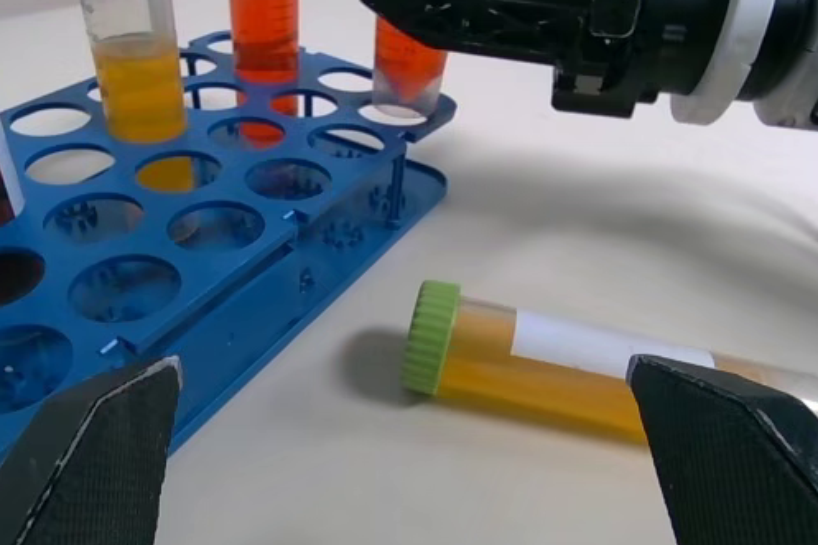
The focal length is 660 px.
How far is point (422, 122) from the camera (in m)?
0.26
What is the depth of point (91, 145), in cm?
22.9
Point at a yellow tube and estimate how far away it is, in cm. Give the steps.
Position in the image: (548, 369)
Edges: (605, 434), (630, 335)
Span in pixels = sqrt((630 - 605)^2 + (434 - 335)^2) = 102 px
Physical span ≈ 3.1 cm
Depth = focal length * physical span / span in pixels = 660 * 3.1 / 102 = 20.1 cm
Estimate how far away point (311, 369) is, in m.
0.21
